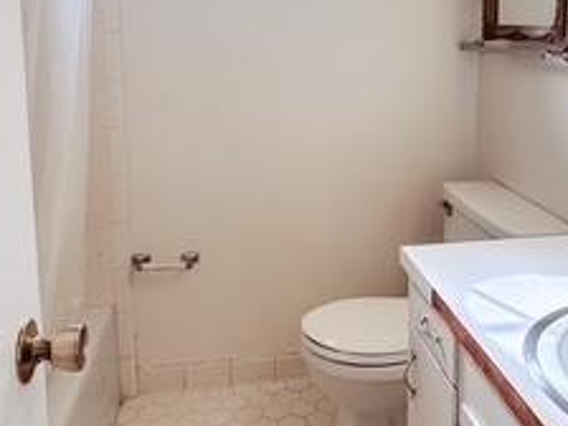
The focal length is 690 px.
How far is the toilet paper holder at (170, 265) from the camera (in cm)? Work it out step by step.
Edges: (129, 264), (200, 261)
True span ≈ 24.4 cm
Span in the image = √((200 − 129)² + (264 − 261)²) = 71 px
Distance = focal length × true span ÷ span in the image = 690 × 24.4 ÷ 71 = 237.1 cm
